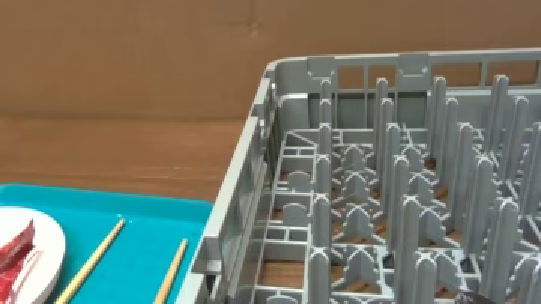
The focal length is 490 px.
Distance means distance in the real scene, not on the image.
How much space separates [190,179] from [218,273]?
0.262 meters

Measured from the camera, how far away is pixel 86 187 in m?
0.513

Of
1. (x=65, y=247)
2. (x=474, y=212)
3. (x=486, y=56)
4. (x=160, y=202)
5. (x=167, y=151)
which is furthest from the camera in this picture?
(x=167, y=151)

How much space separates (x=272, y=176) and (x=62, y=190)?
212 mm

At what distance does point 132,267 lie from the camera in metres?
0.386

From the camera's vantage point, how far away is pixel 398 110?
535mm

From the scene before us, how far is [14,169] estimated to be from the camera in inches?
22.00

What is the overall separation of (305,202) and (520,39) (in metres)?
0.303

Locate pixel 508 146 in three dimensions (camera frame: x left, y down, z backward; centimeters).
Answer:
(-21.0, -0.5, -46.2)

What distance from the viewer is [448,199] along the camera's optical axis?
0.428 m

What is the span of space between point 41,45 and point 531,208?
61.4 centimetres

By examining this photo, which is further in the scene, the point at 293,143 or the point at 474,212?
the point at 293,143

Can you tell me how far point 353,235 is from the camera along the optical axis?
39.8 centimetres

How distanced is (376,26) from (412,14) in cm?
3.9

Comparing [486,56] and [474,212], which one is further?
[486,56]

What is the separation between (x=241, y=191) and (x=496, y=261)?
15.7cm

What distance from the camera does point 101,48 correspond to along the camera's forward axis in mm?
638

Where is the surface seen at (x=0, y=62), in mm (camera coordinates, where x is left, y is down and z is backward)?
(403, -134, -681)

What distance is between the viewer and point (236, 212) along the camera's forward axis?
12.14 inches

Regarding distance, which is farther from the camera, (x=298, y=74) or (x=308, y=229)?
(x=298, y=74)

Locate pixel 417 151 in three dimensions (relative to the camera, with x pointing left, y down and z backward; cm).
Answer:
(-13.7, -0.1, -48.1)

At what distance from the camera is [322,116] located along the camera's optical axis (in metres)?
0.541

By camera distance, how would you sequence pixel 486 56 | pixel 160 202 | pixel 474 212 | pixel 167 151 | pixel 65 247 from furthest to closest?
1. pixel 167 151
2. pixel 486 56
3. pixel 160 202
4. pixel 65 247
5. pixel 474 212
